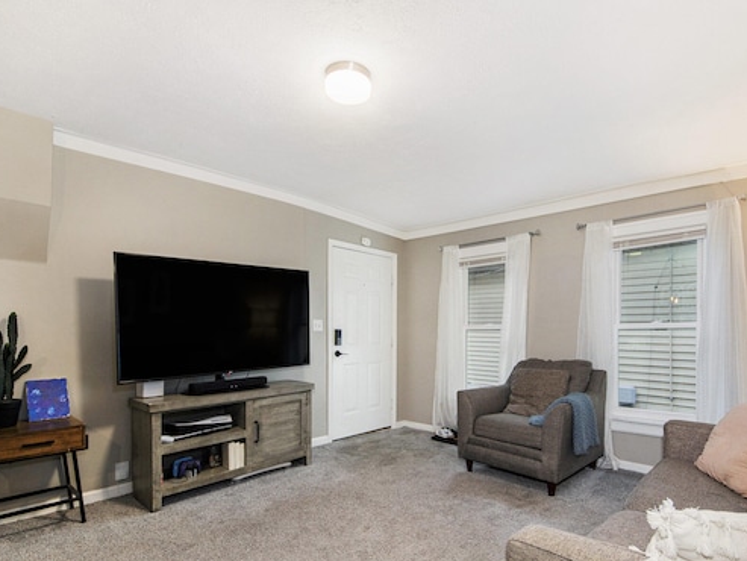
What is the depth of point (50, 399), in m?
2.70
